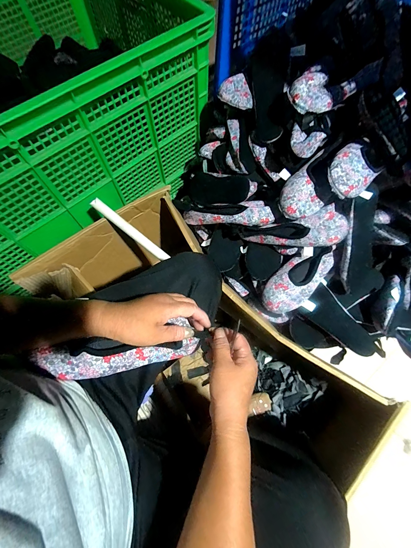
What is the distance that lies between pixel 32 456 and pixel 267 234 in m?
0.59

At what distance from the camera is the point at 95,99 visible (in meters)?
0.51

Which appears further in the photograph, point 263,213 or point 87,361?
point 263,213

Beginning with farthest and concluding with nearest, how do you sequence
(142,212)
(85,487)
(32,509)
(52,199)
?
(142,212) > (52,199) > (85,487) > (32,509)

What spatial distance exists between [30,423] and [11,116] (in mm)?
480

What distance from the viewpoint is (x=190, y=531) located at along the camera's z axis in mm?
269

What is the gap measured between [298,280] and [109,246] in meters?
0.52

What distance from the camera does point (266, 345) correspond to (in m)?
0.77

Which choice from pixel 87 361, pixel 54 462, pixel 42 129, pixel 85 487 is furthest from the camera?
pixel 42 129

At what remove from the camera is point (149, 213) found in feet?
2.31

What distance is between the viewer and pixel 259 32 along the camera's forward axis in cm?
69.6

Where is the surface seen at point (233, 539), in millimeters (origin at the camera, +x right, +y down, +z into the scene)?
(29, 270, 256)

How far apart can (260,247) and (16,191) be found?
0.58m

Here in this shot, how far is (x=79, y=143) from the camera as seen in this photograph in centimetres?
55.6

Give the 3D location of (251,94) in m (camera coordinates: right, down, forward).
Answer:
(0.118, -0.462, 0.648)

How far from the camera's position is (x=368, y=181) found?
549 mm

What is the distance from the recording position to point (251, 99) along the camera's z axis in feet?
2.10

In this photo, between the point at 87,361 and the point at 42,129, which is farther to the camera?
the point at 42,129

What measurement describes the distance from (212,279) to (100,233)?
365 millimetres

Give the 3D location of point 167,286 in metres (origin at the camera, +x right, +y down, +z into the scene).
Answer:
(-0.065, 0.021, 0.429)

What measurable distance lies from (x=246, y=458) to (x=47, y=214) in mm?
652

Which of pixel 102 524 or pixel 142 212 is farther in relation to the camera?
pixel 142 212

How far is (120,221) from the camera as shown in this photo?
62.6 cm
